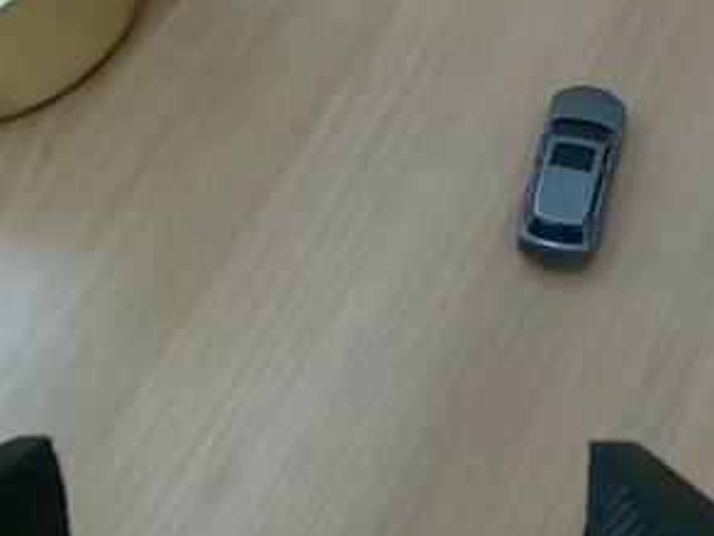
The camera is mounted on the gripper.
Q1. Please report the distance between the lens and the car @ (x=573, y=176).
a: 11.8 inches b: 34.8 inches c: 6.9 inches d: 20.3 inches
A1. a

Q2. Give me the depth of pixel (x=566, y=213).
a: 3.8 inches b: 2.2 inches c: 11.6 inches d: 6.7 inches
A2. c

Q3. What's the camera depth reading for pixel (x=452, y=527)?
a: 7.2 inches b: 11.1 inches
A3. b

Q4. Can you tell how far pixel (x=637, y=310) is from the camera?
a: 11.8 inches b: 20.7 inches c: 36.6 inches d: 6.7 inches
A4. a

